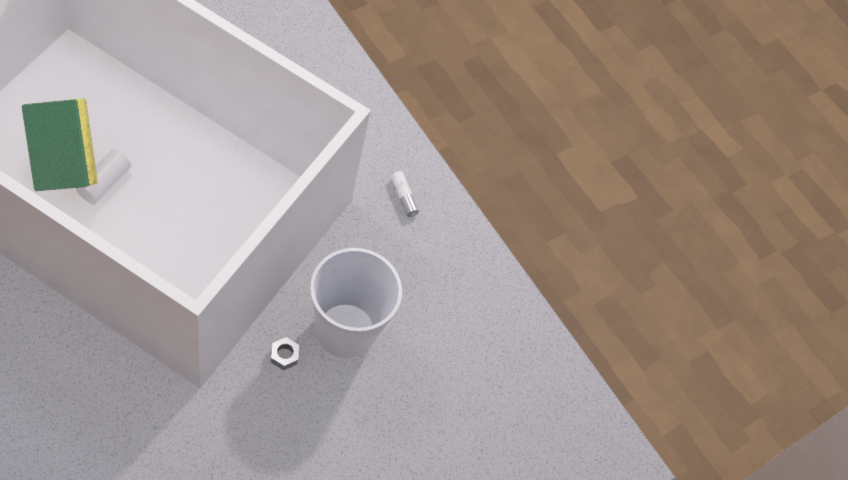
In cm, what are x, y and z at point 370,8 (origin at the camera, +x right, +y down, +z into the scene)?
(-11.9, -51.4, 249.2)

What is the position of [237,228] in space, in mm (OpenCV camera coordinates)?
(-192, -12, 1154)

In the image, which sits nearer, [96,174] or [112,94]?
[96,174]

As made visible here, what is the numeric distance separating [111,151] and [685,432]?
53.45 inches

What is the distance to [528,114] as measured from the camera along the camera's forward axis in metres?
2.42

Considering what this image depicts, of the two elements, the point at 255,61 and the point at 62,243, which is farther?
the point at 255,61

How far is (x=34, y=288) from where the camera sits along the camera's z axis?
109.1 centimetres

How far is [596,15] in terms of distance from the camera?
259.1 centimetres

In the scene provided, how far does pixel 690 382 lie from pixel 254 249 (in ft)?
4.64

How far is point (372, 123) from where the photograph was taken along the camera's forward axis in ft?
4.09

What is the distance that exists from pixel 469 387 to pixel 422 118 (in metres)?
1.32

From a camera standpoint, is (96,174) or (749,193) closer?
(96,174)

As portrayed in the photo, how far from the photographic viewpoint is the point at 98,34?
3.961ft

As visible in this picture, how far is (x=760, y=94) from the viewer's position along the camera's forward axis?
255.8 centimetres

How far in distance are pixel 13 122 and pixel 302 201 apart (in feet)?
1.20

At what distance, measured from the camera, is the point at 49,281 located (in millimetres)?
1081

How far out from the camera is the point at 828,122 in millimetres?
2552
